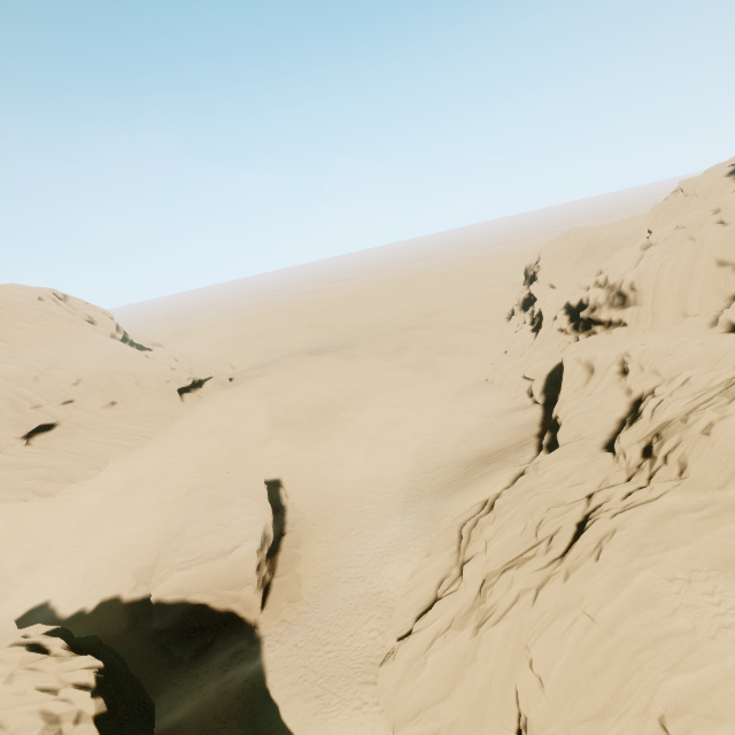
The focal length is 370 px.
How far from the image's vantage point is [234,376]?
55.3 m

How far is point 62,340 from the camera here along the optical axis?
4247cm

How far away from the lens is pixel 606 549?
539 inches

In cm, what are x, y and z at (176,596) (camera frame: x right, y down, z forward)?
(-1214, 1454, 2333)

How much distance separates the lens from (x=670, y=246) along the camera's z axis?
98.2ft

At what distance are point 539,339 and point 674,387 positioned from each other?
26.5m

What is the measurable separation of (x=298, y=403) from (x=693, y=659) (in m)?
37.4

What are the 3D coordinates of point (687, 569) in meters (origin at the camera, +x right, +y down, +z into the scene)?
(10.95, 6.90, 12.59)

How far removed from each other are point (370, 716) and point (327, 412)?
88.7 feet

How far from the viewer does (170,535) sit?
85.9 feet

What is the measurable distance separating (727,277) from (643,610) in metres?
27.3

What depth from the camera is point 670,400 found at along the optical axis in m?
18.7

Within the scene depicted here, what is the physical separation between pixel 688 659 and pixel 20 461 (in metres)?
49.6

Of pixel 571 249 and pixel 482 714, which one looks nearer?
pixel 482 714

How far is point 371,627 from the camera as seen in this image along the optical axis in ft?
70.7

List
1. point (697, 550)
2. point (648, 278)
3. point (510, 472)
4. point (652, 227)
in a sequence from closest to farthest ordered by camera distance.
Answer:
point (697, 550) < point (510, 472) < point (648, 278) < point (652, 227)

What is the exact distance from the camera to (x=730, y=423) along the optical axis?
14.4 m

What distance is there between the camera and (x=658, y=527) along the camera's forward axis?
539 inches

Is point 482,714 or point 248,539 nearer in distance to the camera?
point 482,714

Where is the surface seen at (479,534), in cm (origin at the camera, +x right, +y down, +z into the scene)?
(630, 940, 2067)

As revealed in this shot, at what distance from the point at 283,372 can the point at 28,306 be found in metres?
30.4

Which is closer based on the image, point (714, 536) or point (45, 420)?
point (714, 536)

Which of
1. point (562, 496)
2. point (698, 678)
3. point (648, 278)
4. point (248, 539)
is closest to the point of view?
point (698, 678)
